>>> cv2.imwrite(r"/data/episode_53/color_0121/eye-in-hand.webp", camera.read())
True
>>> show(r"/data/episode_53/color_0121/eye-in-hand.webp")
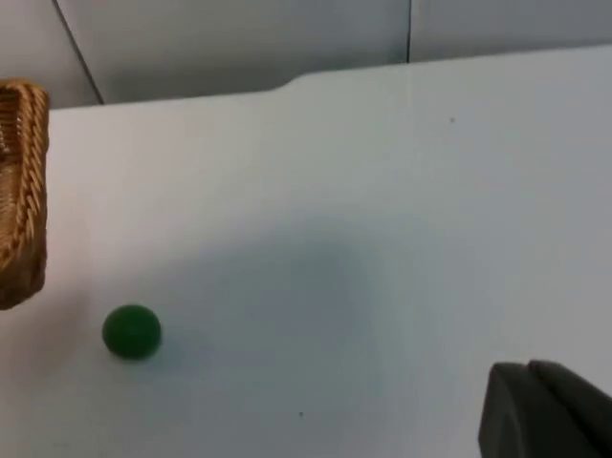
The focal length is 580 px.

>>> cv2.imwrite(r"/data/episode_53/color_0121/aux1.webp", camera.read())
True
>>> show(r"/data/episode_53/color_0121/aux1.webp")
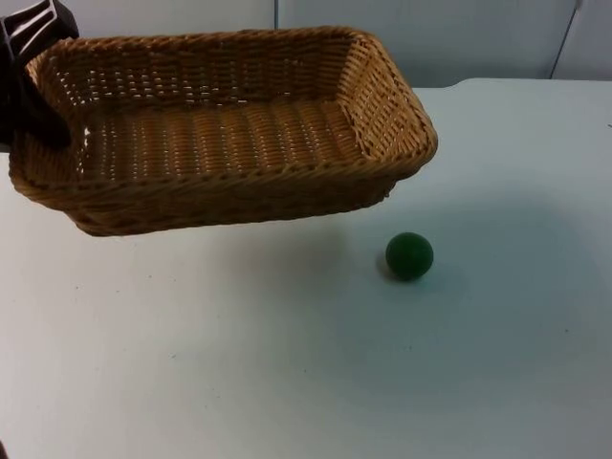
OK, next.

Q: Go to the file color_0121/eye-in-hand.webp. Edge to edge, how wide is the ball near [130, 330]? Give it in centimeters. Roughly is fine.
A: ~4cm
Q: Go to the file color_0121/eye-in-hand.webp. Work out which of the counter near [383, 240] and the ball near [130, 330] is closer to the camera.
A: The ball
